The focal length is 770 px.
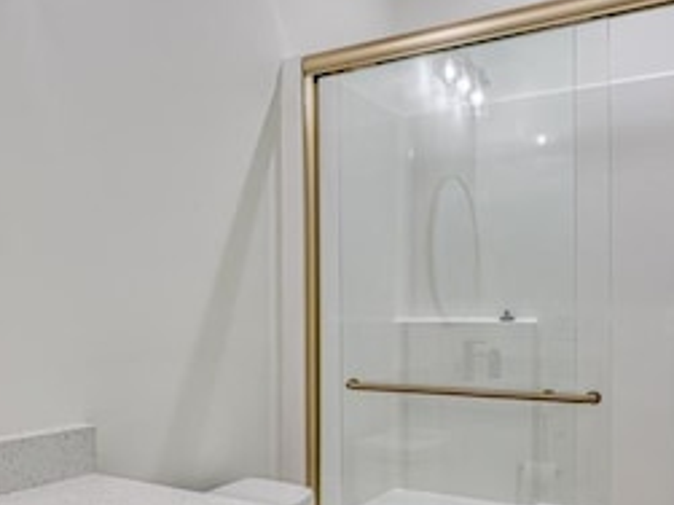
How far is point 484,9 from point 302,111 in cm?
102

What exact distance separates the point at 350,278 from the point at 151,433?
86 cm

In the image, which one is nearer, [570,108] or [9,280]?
[9,280]

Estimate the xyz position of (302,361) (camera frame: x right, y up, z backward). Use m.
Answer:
(-0.11, -0.30, -2.15)

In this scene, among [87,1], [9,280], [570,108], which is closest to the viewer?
[9,280]

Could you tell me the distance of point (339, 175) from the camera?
7.44 ft

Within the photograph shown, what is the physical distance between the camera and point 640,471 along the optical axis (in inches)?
100

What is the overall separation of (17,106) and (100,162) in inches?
9.2

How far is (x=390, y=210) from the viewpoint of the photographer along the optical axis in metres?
2.39

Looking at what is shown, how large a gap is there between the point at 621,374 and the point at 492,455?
589mm

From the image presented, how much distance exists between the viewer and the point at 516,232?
7.48ft

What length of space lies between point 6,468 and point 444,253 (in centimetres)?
150

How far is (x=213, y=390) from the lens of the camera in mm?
1851

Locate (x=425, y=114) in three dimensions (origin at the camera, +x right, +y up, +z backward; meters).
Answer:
(0.23, 0.39, -2.34)

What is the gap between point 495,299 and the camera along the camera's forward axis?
2272 millimetres

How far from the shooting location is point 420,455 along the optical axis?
2.31 m

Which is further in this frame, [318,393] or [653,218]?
[653,218]

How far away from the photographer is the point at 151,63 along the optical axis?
1701mm

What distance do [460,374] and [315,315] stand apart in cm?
45

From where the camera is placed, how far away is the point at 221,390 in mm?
1883

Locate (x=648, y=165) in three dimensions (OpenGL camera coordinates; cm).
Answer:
(91, 25, -264)

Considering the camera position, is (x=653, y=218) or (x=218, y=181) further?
(x=653, y=218)

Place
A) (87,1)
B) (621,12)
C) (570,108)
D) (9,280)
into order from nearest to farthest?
(9,280)
(87,1)
(621,12)
(570,108)
